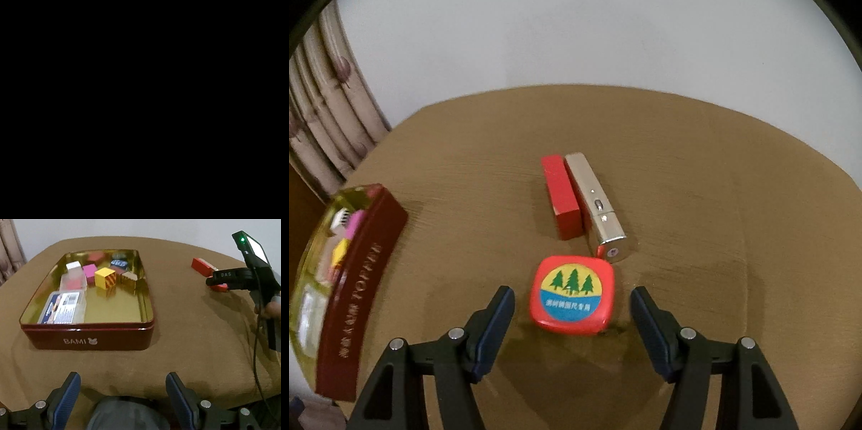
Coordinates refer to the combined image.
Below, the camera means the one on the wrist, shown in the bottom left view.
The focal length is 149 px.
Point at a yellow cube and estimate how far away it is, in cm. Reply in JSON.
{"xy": [105, 278], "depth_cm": 25.5}
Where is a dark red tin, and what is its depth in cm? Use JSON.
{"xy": [88, 336], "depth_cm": 16.5}
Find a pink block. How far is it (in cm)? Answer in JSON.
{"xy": [89, 273], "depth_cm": 28.2}
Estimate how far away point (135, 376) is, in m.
0.179
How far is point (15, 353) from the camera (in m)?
0.195
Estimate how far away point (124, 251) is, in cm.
30.2
